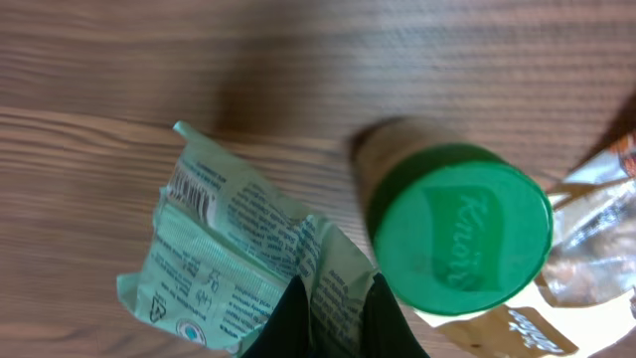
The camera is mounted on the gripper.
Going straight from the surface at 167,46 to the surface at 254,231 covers thirteen centimetres.
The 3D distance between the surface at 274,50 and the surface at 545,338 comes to twenty-five centimetres.
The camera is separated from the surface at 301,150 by nineteen centimetres.
